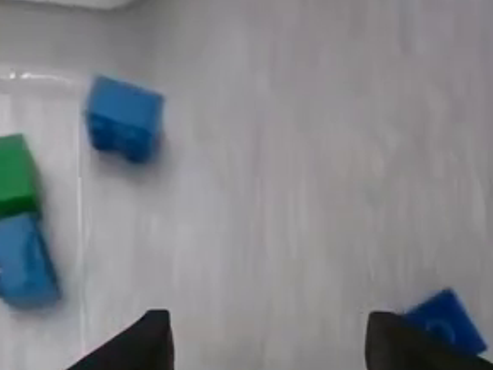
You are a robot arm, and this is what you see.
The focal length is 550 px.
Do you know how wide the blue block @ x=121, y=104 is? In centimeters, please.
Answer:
It measures about 3.3cm.
